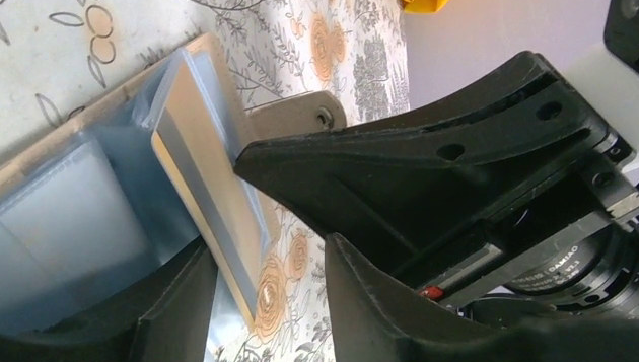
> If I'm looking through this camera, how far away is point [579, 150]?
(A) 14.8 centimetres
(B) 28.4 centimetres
(A)
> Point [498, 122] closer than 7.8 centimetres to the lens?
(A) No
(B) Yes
(A)
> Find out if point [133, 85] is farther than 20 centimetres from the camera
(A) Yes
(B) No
(B)
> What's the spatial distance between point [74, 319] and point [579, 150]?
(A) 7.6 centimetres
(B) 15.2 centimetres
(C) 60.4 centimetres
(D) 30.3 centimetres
(B)
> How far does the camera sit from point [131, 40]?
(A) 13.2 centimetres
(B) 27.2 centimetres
(A)
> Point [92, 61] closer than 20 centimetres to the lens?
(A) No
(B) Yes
(B)
